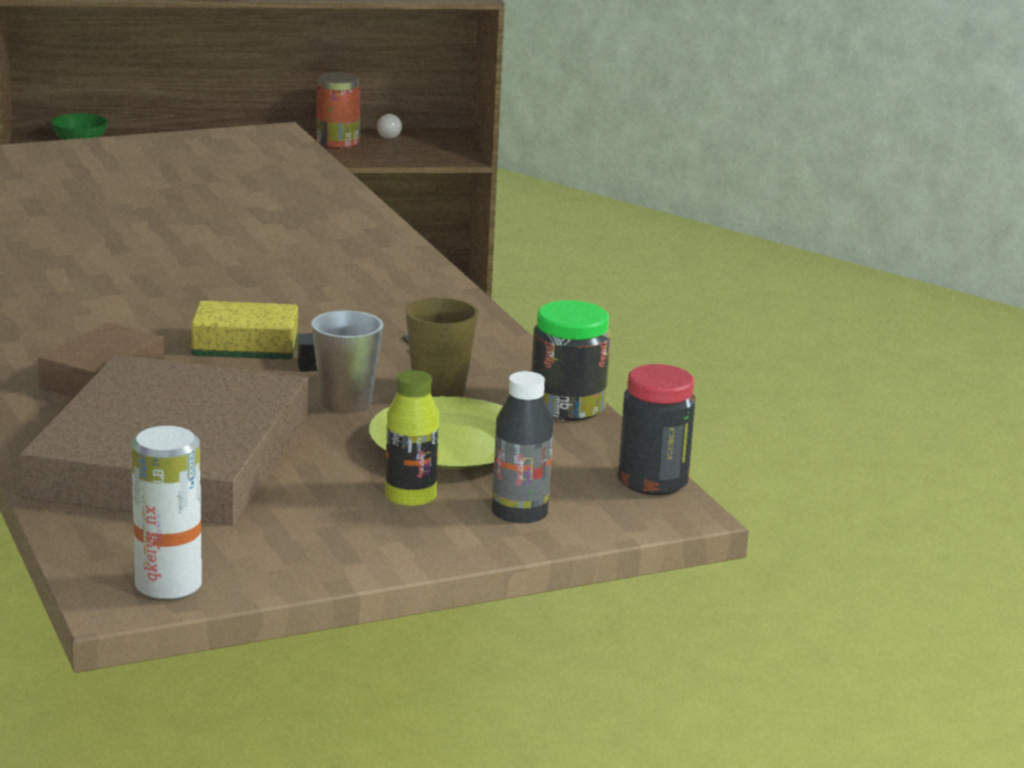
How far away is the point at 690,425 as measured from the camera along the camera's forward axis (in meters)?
1.922

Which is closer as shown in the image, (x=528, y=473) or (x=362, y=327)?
(x=528, y=473)

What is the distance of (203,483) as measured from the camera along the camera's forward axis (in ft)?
6.022

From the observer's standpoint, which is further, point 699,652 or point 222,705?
point 699,652

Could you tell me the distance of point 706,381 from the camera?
426.4 centimetres

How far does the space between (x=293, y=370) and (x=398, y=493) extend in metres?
0.311

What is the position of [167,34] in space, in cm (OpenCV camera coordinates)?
(-58.9, -59.7, 367.0)

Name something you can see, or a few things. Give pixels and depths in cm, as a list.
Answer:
- cup (442, 342): 206.5 cm
- sponge (244, 330): 217.1 cm

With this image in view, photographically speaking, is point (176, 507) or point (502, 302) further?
point (502, 302)

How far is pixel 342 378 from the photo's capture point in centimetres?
205.1

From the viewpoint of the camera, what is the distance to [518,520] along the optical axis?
73.79 inches

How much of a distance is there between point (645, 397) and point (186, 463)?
0.436 meters

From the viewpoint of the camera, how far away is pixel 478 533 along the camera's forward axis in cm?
185.5

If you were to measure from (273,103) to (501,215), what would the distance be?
1438 mm

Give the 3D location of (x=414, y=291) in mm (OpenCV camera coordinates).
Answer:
(-108, -102, 2377)

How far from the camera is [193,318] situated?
2187 millimetres

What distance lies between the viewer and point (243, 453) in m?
1.881

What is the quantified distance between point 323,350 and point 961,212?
9.697 ft
